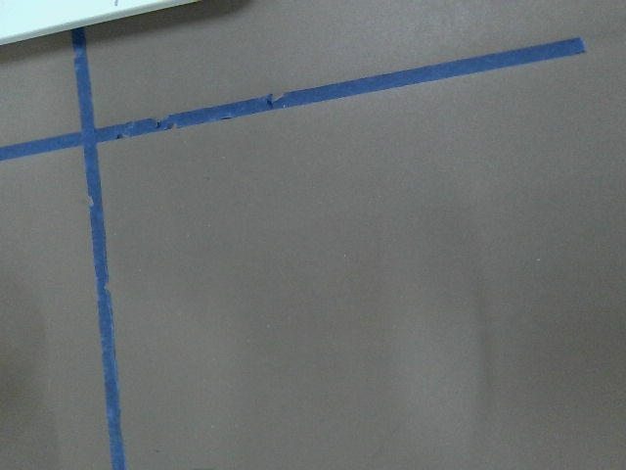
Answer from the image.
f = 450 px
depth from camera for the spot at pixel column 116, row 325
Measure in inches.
Estimated at 11.9 inches.

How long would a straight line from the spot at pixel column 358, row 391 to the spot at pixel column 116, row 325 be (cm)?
16.5 centimeters

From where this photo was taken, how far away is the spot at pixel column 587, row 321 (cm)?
The camera is 26.6 centimeters from the spot at pixel column 587, row 321.

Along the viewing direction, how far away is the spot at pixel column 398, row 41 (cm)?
29.0 centimeters.

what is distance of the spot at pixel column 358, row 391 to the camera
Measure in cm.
I'd estimate 28.1 centimeters.

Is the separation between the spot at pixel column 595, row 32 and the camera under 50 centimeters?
Yes

